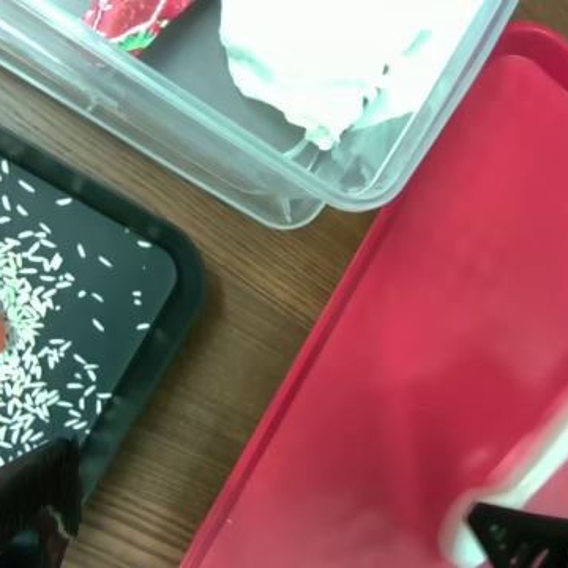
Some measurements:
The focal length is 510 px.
| the red tray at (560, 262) forward offset from fingertips along the tool axis (centimeters) | 23.3 |
| L/R of the red tray w.r.t. gripper | right |
